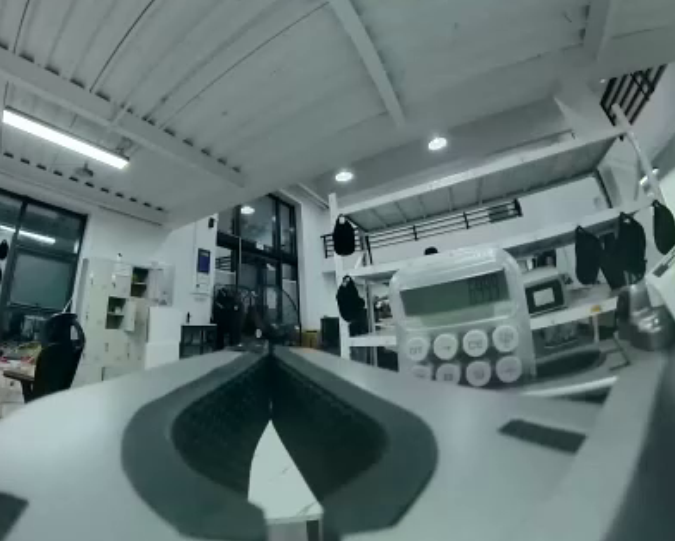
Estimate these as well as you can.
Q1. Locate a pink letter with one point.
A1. There isn't a pink letter in this view.

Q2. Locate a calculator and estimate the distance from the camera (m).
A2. 462,314, 0.19 metres

